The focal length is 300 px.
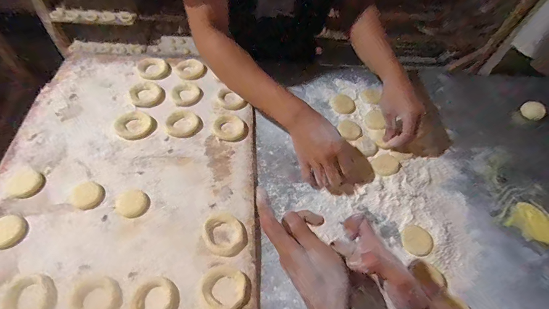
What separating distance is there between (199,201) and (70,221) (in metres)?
0.194

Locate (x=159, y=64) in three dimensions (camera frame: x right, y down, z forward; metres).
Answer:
(-0.260, -0.204, 0.658)

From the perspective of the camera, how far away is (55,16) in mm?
1525

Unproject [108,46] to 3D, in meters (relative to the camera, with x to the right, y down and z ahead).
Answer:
(-0.958, -0.623, 1.667)

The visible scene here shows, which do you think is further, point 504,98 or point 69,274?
point 504,98

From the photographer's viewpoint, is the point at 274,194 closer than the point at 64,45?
Yes

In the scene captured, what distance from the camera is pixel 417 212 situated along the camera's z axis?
1.681 feet

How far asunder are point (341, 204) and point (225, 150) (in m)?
0.231

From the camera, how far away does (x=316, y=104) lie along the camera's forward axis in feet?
2.162

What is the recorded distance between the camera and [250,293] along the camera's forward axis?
424 millimetres

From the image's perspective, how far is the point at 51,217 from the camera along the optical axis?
17.82 inches

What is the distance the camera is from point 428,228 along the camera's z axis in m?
0.499

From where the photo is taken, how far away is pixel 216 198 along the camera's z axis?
49.9 cm

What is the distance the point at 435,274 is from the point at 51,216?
60.2cm

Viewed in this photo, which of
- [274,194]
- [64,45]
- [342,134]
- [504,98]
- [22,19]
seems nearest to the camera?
[274,194]

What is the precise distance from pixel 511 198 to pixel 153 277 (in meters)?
0.636

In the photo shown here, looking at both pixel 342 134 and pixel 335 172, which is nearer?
pixel 335 172

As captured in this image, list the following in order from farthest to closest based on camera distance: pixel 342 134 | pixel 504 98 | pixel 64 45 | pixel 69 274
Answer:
pixel 64 45, pixel 504 98, pixel 342 134, pixel 69 274

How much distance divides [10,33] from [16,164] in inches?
57.68

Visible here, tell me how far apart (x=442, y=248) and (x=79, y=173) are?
612mm

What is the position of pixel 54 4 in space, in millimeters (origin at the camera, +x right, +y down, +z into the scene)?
(-1141, -778, 1493)

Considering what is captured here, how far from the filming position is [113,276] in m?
0.413

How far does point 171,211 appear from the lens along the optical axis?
0.475 meters
